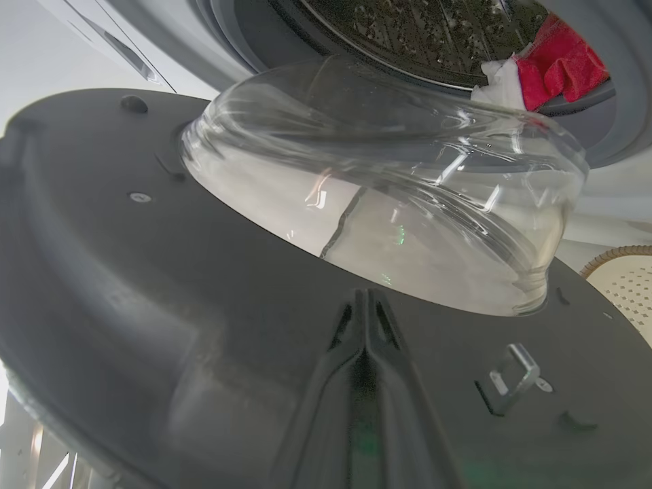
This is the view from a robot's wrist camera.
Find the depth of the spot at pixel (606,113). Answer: 9.4 in
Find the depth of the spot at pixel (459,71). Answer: 13.4 in
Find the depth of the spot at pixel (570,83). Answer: 10.3 in
